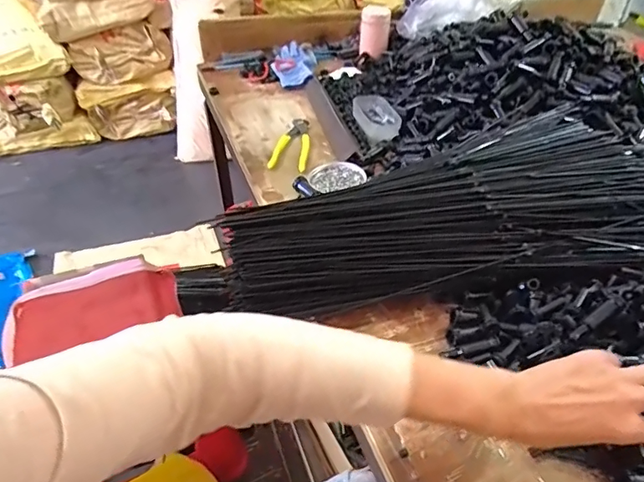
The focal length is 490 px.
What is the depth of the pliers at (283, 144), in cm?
86.4
